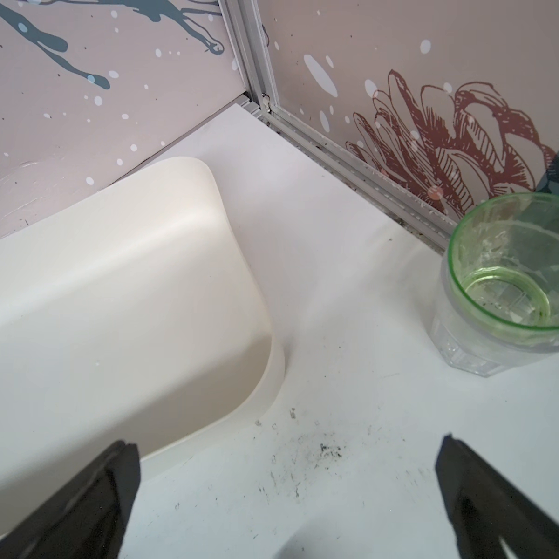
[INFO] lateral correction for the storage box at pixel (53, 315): Left
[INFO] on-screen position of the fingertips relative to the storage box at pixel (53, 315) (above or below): Below
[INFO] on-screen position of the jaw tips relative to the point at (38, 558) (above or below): Above
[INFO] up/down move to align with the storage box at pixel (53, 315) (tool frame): 10.7 cm down
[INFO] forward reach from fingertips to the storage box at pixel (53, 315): 23.4 cm
